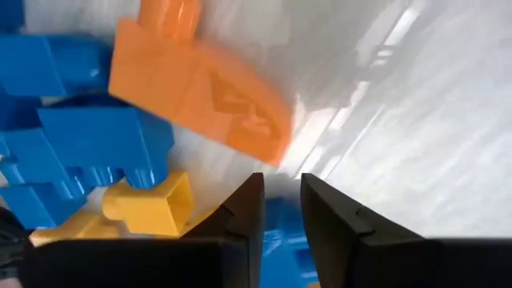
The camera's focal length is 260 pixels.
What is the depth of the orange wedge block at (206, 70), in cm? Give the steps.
True span ≈ 9.7 cm
Endpoints: (117, 29), (292, 110)
Span in pixels = √((292 − 117)² + (110 − 29)²) = 193 px
Depth = focal length × true span / span in pixels = 260 × 9.7 / 193 = 13.1 cm
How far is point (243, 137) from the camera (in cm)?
12.9
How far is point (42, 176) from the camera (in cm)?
17.3
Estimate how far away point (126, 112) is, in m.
0.139
